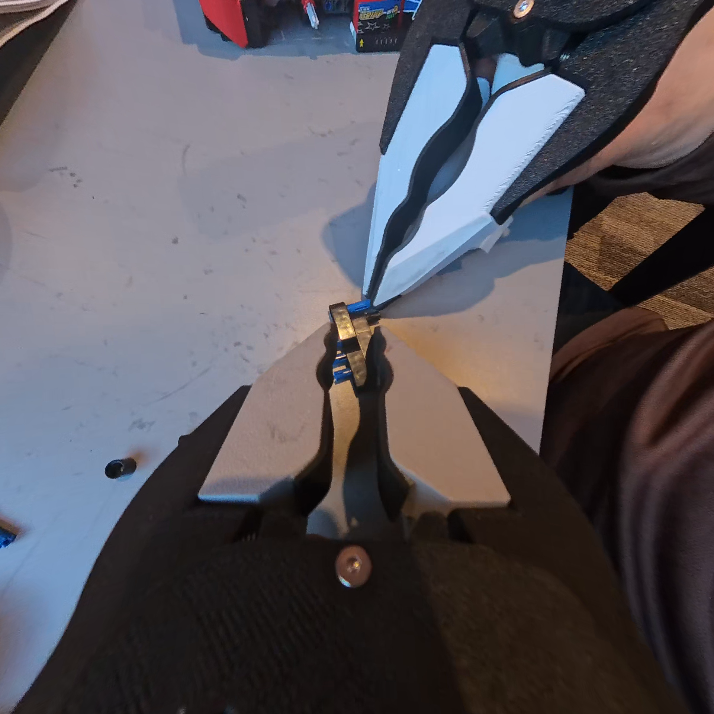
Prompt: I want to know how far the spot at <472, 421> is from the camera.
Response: Roughly 3.3 in.

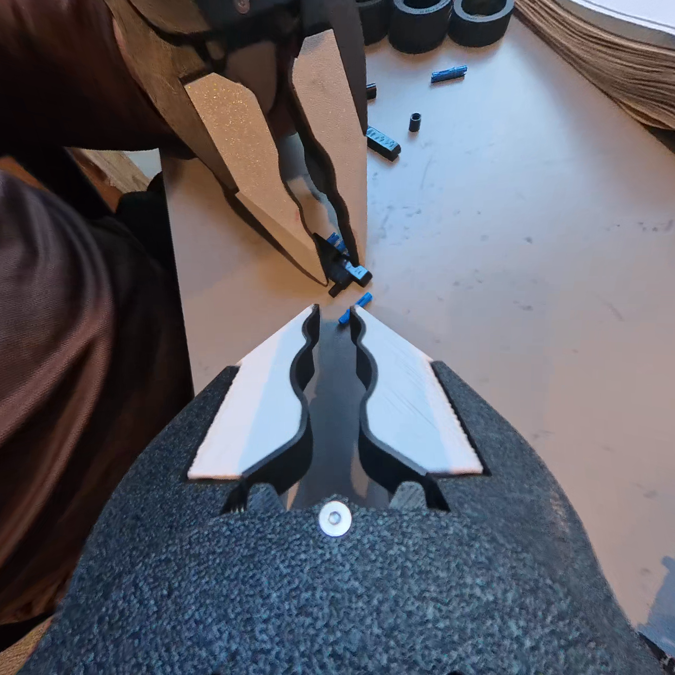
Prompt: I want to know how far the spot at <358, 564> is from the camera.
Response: Roughly 1.8 in.

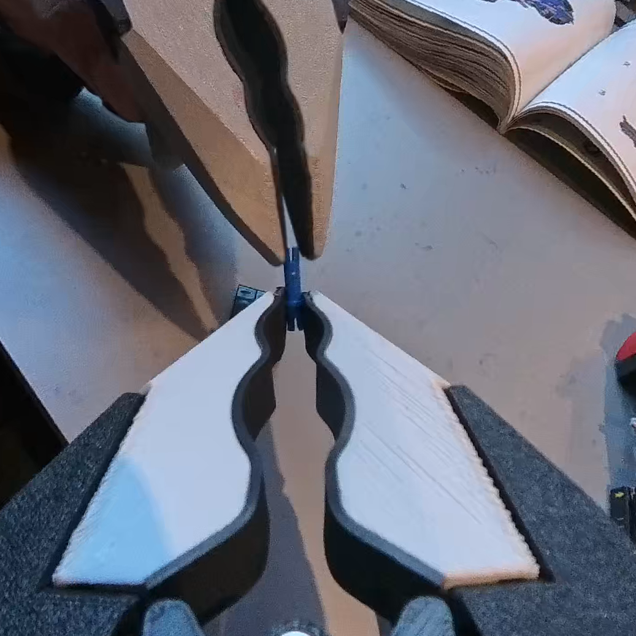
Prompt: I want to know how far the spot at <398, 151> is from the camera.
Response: Roughly 11.7 in.

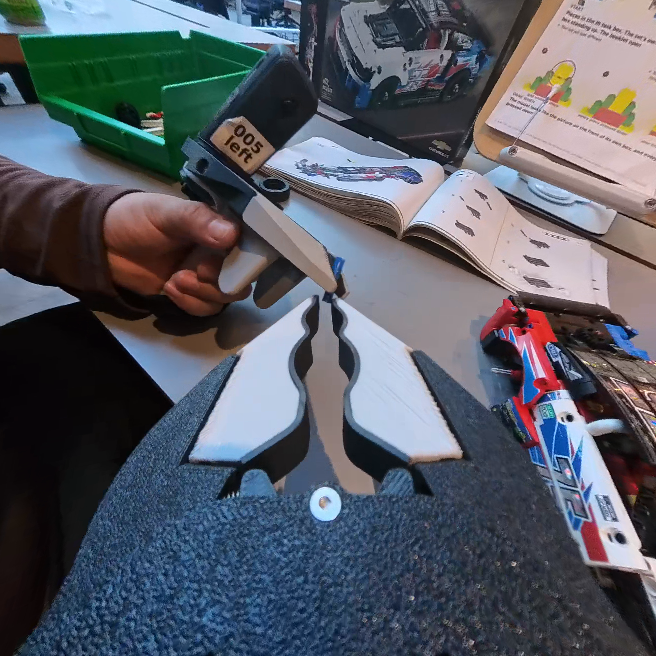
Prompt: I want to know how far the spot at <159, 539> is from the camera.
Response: Roughly 1.8 in.

